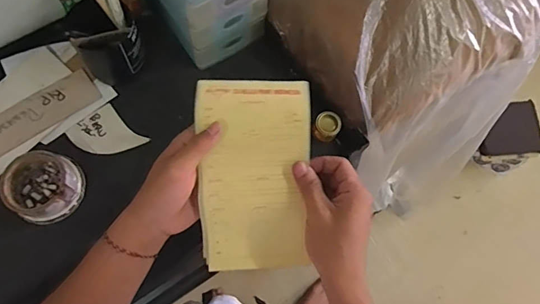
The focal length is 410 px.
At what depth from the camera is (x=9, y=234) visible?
602 mm

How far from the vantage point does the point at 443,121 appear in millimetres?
884

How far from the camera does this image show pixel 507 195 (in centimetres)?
157.2

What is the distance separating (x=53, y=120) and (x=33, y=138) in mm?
39

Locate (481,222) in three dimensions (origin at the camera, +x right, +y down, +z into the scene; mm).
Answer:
(781, 261, 1514)

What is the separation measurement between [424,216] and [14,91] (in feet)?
4.264

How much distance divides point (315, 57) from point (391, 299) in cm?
106.4

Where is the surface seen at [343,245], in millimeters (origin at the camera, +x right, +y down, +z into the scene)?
(68, 86, 382)

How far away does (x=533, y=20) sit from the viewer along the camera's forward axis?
0.646 metres

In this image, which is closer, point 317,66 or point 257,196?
point 257,196

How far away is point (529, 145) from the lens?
142.1 cm

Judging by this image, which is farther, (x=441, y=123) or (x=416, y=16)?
(x=441, y=123)

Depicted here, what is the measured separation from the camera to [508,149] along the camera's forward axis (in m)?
1.435

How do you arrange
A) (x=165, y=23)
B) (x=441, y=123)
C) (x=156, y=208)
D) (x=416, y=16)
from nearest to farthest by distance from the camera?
(x=156, y=208), (x=416, y=16), (x=165, y=23), (x=441, y=123)

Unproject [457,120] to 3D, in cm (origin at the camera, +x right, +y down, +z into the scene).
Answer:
(42.3, -7.0, 92.9)

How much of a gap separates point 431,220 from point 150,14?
3.963ft

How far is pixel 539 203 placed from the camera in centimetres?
156.3

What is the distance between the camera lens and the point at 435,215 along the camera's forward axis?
148.9 centimetres

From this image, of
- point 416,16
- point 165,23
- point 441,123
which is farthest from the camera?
point 441,123

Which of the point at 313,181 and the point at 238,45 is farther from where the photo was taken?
the point at 238,45

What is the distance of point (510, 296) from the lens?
1.428 metres

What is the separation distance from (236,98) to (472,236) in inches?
53.91

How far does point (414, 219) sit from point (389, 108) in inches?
37.61
